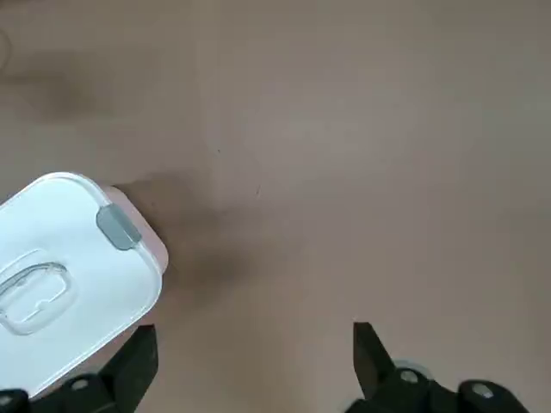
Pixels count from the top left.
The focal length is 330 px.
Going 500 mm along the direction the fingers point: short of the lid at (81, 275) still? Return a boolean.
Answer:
False
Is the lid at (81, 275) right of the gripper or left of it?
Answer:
Left, judging by the image.
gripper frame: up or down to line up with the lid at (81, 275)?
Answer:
Go down.
